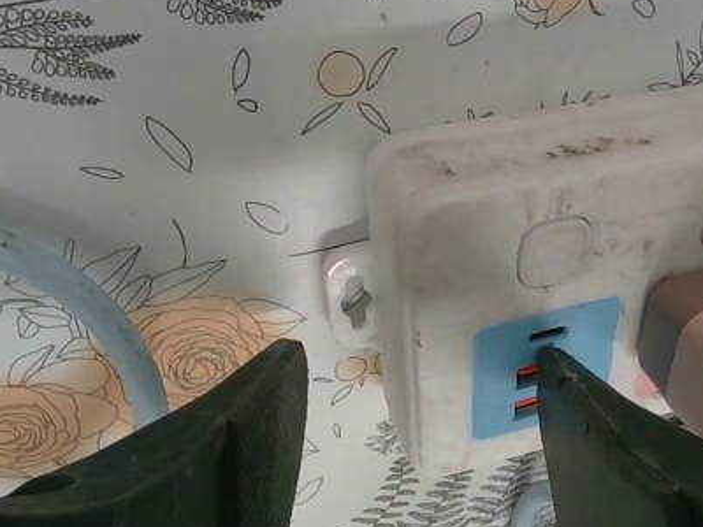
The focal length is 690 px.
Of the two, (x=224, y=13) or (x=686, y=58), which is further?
(x=686, y=58)

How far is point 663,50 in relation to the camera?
0.146m

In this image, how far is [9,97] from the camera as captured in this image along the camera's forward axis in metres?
0.124

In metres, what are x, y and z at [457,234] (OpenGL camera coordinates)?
(0.019, 0.005, -0.123)

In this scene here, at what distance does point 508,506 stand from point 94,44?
18.7 cm

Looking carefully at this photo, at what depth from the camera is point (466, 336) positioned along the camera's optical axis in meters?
0.137

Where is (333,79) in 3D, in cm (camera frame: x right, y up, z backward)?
(-0.3, 3.6, -13.4)

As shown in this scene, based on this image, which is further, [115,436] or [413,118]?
[115,436]

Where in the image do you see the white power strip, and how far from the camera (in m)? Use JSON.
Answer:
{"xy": [702, 199], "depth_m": 0.131}

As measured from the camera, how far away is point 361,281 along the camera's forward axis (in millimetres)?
159

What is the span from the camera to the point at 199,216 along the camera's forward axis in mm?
145

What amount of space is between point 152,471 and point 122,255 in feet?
0.240

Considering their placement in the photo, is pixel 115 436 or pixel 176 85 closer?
pixel 176 85

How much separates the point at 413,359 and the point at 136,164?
0.066 meters

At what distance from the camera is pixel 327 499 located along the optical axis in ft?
0.670

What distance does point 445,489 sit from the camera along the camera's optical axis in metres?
0.214

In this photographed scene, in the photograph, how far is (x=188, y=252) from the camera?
14.9 cm

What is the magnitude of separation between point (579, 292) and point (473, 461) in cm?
5.0
